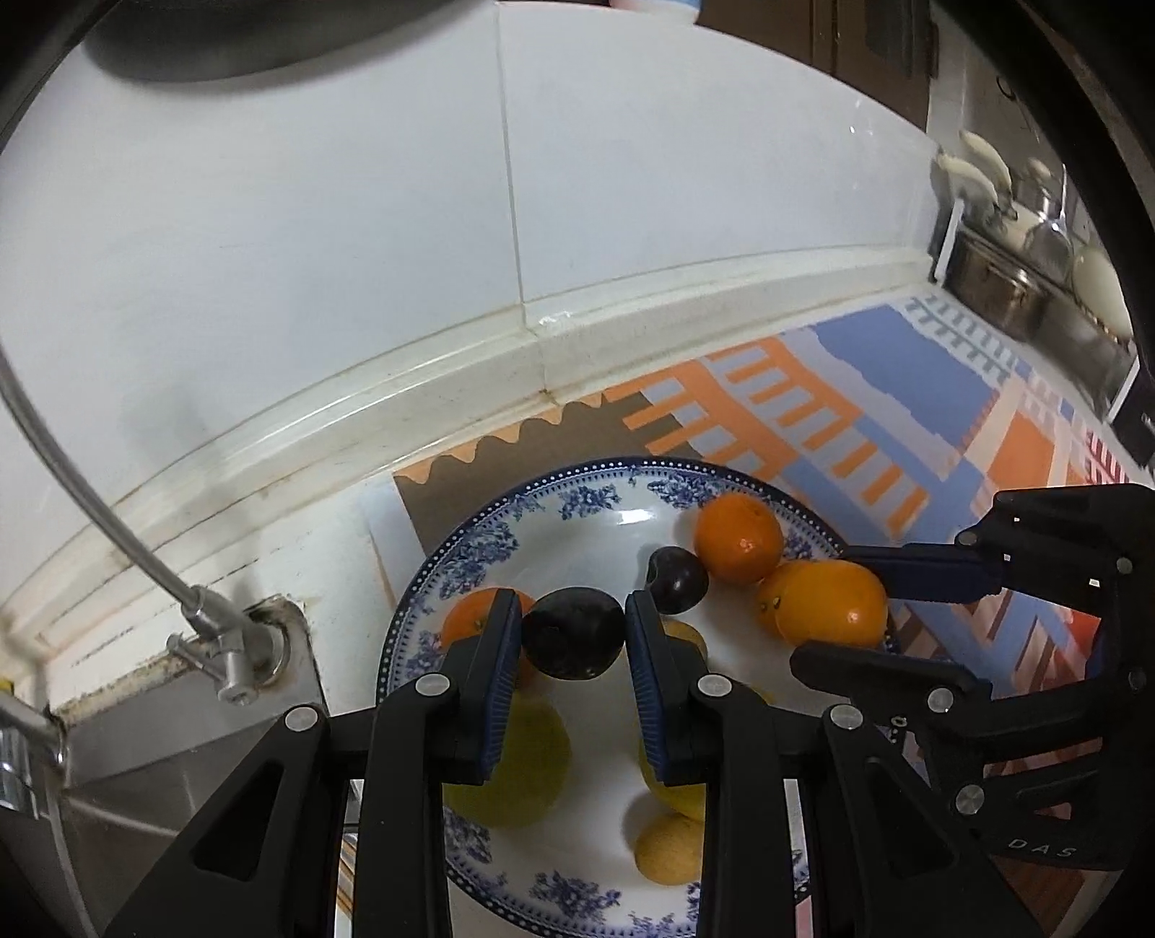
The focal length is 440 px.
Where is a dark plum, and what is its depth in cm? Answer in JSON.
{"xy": [575, 630], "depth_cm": 11.0}
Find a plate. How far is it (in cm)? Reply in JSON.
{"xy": [583, 525], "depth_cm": 20.6}
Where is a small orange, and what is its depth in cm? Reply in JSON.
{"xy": [735, 535], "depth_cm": 16.7}
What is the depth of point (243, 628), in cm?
16.3
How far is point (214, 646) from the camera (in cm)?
14.3
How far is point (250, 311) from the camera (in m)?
0.159
